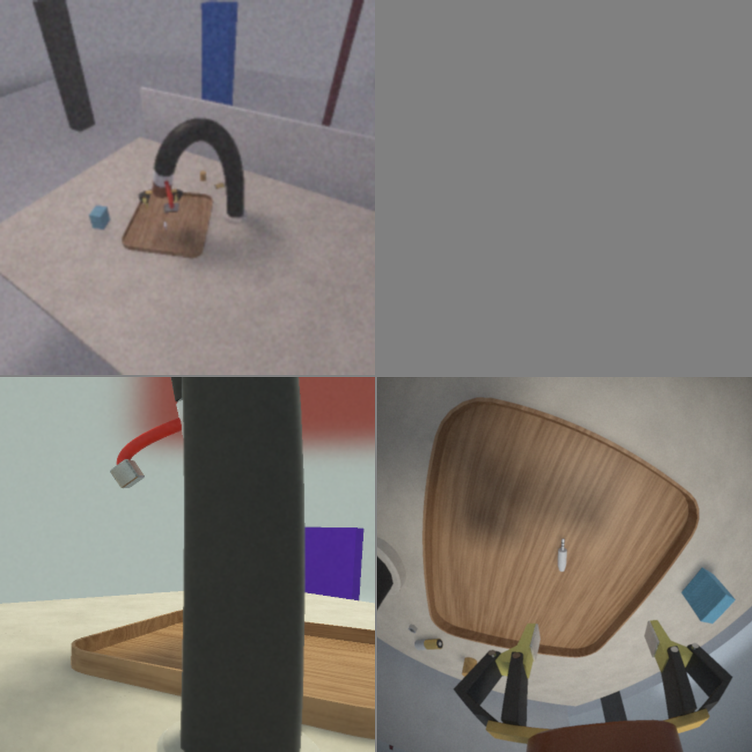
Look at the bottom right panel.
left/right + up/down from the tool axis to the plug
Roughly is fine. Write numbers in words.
three centimetres to the left; two centimetres up
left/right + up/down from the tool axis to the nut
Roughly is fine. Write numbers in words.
thirty-one centimetres to the left; twelve centimetres down
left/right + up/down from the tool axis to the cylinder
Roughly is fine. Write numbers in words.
twenty-three centimetres to the left; twenty-two centimetres down
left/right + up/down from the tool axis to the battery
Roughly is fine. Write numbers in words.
twenty-nine centimetres to the left; fifteen centimetres down
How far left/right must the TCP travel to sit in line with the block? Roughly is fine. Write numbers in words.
nineteen centimetres to the right
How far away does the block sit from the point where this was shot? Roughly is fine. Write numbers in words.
twenty-four centimetres
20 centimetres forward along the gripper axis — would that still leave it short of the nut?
no
